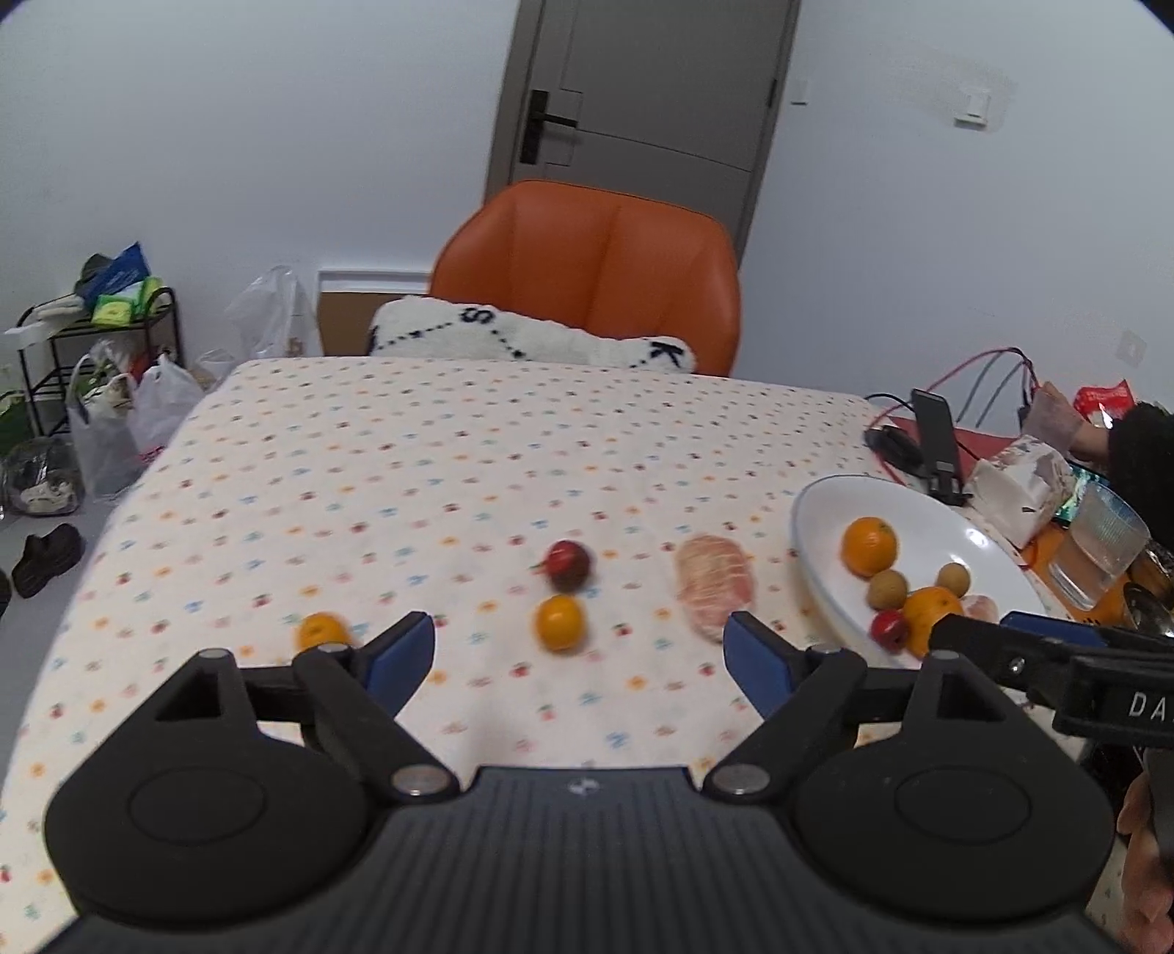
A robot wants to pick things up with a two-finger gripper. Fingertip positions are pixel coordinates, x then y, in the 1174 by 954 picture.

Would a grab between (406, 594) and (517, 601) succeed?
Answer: No

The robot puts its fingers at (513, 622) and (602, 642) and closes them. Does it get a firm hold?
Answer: Yes

